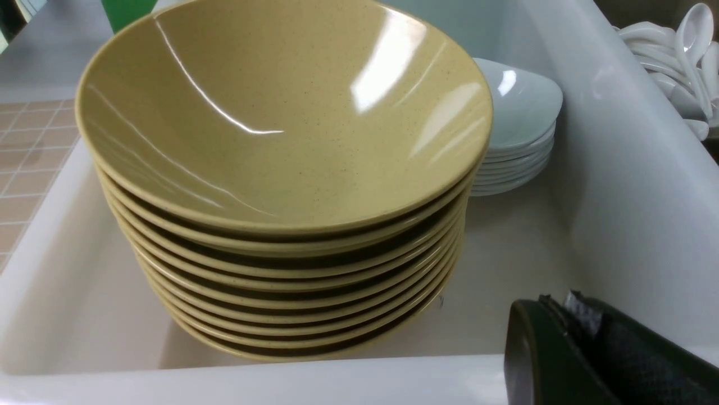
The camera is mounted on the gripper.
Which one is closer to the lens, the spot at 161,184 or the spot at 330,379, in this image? The spot at 330,379
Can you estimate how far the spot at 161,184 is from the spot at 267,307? Around 9.9 centimeters
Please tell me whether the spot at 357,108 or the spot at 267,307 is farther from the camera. The spot at 357,108
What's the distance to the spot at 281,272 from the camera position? Around 23.3 centimeters
